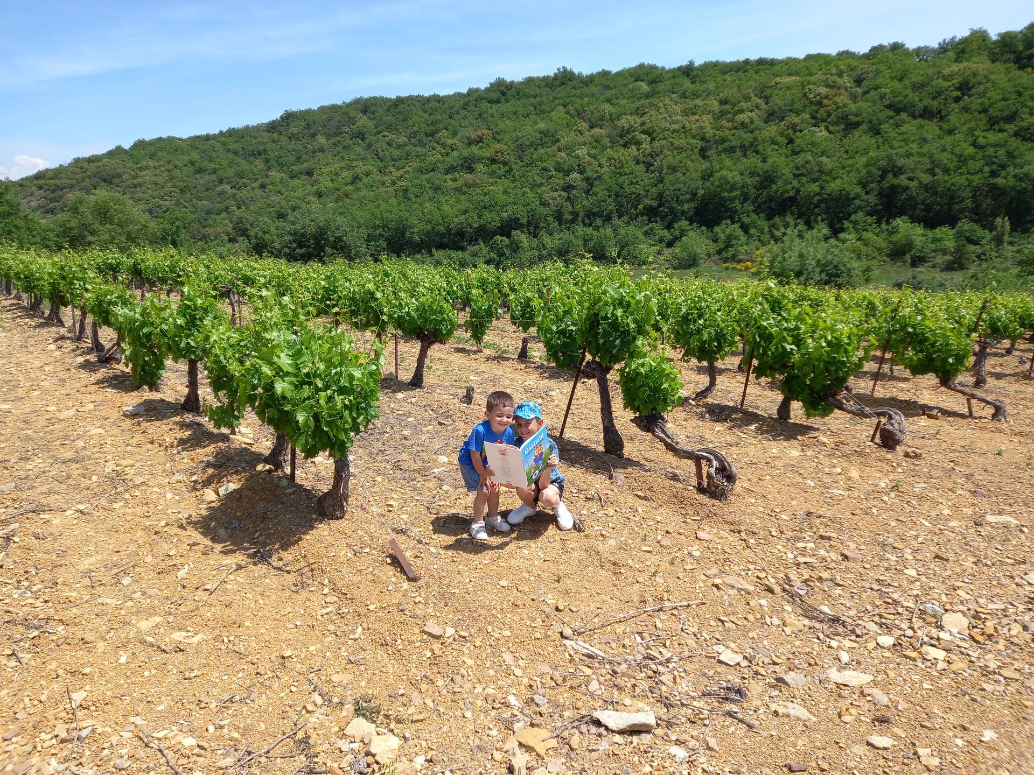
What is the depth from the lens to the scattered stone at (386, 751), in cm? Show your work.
Edge pixels: (368, 745), (399, 745)
Physical span across the line of sight ≈ 19.0 cm
Apparent span = 399 − 368 = 31 px
Focal length ≈ 570 px
Depth = focal length × physical span ÷ apparent span = 570 × 19.0 ÷ 31 = 349.4 cm
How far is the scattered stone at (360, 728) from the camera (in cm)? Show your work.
Edge pixels: (348, 723), (372, 738)
Physical span across the line of sight ≈ 17.8 cm
Apparent span = √((372 − 348)² + (738 − 723)²) = 28 px
Depth = focal length × physical span ÷ apparent span = 570 × 17.8 ÷ 28 = 362.4 cm
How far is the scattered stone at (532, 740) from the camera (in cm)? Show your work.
Edge pixels: (520, 730), (552, 748)
Physical span across the line of sight ≈ 23.4 cm
Apparent span = √((552 − 520)² + (748 − 730)²) = 37 px
Depth = focal length × physical span ÷ apparent span = 570 × 23.4 ÷ 37 = 360.5 cm
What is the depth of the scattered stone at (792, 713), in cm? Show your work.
Edge pixels: (771, 708), (813, 716)
Physical span across the line of sight ≈ 28.6 cm
Apparent span = √((813 − 771)² + (716 − 708)²) = 43 px
Depth = focal length × physical span ÷ apparent span = 570 × 28.6 ÷ 43 = 379.1 cm
